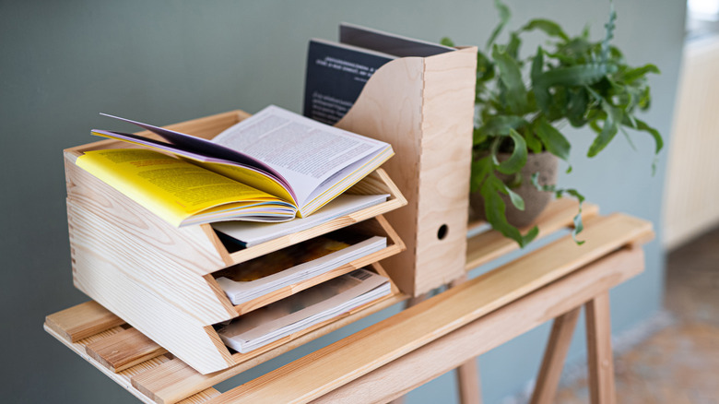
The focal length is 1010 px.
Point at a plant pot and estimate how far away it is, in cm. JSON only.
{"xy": [523, 190], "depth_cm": 151.8}
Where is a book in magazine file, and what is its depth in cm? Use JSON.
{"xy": [238, 169], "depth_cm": 117.3}
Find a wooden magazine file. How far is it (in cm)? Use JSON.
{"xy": [189, 260], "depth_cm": 111.0}
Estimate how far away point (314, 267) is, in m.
1.201
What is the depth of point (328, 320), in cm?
124.3
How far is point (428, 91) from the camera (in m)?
1.258
